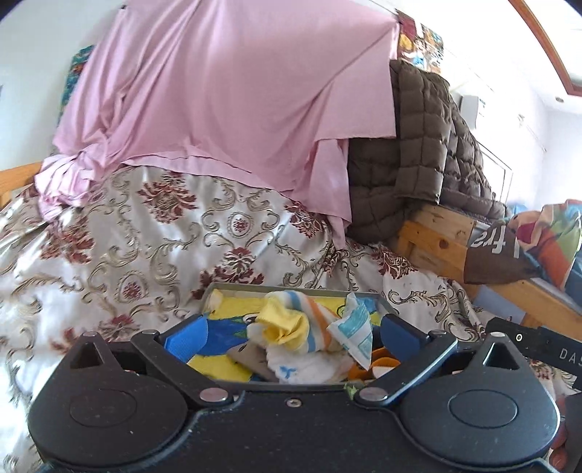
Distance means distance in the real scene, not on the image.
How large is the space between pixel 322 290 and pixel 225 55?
3.072 ft

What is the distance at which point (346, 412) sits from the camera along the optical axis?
2.19 inches

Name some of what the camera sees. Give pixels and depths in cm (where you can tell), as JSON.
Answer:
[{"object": "socks", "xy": [301, 328], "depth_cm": 32.8}, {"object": "box", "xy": [291, 289]}, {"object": "bedspread", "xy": [109, 233], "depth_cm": 46.9}]

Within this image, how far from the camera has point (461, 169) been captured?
0.770 metres

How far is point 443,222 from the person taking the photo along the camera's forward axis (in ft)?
2.201

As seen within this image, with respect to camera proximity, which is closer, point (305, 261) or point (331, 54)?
point (305, 261)

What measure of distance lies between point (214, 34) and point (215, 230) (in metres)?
0.821

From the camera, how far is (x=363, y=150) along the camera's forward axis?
2.622 feet

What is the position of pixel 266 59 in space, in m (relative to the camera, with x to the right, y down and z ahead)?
(-0.115, -0.767, 0.888)

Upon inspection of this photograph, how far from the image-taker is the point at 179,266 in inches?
19.68

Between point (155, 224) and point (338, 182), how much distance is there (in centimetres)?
52.6

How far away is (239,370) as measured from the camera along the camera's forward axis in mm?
353

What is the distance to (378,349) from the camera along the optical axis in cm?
35.2

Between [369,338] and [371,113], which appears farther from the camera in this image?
[371,113]

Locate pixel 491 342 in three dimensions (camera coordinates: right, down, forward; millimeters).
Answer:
(70, 32, 74)

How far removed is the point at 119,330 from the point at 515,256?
741mm

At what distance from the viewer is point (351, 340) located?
1.073ft

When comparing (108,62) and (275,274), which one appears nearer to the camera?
(275,274)
